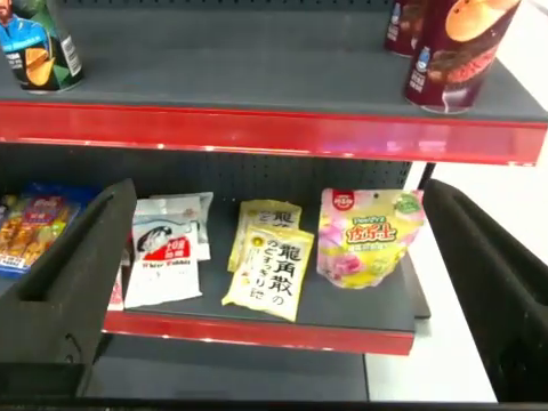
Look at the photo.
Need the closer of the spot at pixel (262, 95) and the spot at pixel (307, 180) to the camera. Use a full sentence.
Of the spot at pixel (262, 95) and the spot at pixel (307, 180), the lower depth value goes to the spot at pixel (262, 95).
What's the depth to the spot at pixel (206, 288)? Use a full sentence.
The spot at pixel (206, 288) has a depth from the camera of 68.9 cm.
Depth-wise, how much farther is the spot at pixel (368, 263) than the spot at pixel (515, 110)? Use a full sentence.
Along the optical axis, the spot at pixel (368, 263) is offset behind the spot at pixel (515, 110) by 32.4 cm.
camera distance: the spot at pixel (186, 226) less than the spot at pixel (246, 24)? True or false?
false
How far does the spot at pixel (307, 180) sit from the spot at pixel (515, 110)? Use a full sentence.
The distance separating the spot at pixel (515, 110) and the spot at pixel (307, 180) is roughly 49.7 cm.
